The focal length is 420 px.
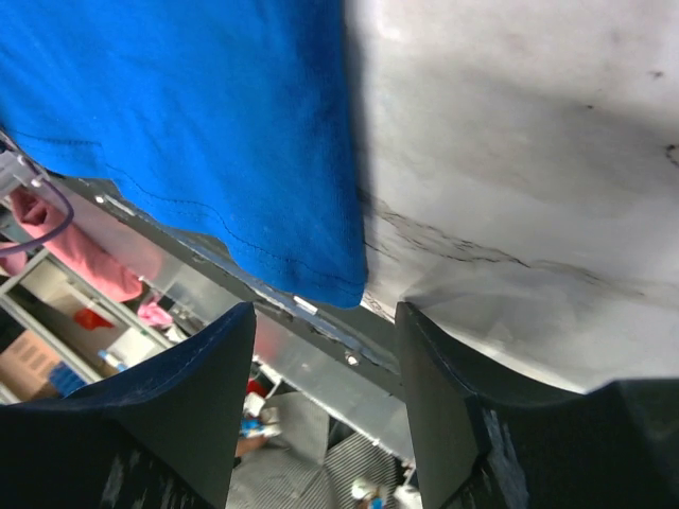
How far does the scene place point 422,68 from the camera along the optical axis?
0.215ft

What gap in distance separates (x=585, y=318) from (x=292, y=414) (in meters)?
0.99

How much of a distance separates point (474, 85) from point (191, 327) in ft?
2.82

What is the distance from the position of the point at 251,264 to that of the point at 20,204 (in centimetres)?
74.1

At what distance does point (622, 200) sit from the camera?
6.3cm

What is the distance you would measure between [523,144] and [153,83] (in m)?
0.10

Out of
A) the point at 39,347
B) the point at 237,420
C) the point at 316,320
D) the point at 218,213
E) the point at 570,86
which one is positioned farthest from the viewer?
the point at 39,347

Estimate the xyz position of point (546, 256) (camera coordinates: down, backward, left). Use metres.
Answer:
(0.000, -0.083, -0.041)

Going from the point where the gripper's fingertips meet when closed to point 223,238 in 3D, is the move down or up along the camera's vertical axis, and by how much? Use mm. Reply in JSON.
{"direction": "up", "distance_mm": 27}

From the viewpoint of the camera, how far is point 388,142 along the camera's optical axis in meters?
0.08

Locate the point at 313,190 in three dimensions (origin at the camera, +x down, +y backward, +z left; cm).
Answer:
(-1.6, -10.1, 0.7)

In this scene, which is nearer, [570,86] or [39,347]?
[570,86]

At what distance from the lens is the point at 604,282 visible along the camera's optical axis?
80 millimetres

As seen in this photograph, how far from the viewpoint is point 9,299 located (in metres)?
2.30

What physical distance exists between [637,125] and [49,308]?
2971mm

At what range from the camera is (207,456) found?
9.6cm

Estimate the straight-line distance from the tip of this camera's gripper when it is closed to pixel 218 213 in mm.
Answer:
53

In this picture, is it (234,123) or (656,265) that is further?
(234,123)

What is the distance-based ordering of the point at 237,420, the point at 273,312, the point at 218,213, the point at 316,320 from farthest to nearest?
the point at 273,312 → the point at 316,320 → the point at 218,213 → the point at 237,420

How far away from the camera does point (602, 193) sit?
0.211ft

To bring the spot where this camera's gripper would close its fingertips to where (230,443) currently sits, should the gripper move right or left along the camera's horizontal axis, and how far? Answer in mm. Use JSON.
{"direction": "left", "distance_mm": 25}

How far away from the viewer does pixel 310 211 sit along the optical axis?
0.369ft

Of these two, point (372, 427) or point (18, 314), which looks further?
point (18, 314)

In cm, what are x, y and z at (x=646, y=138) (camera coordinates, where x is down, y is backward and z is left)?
(-1.6, -5.4, -4.0)

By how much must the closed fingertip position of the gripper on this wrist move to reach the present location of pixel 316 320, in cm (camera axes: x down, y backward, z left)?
(1.7, -9.3, 0.9)

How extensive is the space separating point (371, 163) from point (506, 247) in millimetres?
34

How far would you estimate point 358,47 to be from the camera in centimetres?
7.0
